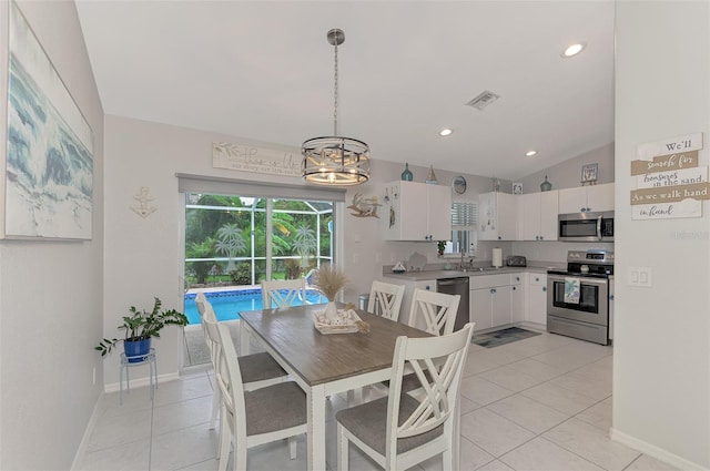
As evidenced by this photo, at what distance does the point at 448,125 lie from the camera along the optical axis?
395cm

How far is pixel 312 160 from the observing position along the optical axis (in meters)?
2.20

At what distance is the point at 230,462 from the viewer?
82.9 inches

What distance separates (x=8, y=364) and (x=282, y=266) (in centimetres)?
323

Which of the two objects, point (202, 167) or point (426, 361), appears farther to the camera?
point (202, 167)

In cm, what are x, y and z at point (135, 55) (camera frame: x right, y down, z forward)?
(-160, -131, 244)

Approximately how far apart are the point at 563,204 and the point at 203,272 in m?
5.13

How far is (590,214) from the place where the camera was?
15.6 feet

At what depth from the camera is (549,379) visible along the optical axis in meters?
3.26

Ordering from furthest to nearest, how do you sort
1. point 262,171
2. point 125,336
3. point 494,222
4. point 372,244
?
1. point 494,222
2. point 372,244
3. point 262,171
4. point 125,336

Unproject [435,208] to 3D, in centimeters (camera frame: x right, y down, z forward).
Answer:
(115, -38, 480)

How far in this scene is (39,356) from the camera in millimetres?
1439

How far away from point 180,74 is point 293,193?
167 cm

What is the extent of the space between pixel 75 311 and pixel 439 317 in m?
2.39

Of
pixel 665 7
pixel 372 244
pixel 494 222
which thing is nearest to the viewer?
pixel 665 7

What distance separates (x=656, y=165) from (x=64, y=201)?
3.38 metres

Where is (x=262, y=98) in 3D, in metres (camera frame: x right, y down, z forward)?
(-0.85, -1.26, 3.06)

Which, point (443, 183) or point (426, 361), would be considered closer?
point (426, 361)

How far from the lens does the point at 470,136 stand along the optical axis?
14.1 feet

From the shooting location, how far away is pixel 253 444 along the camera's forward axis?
5.37 feet

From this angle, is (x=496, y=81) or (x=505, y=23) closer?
(x=505, y=23)

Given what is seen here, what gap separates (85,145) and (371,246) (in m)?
3.22

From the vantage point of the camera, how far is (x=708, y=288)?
6.27ft
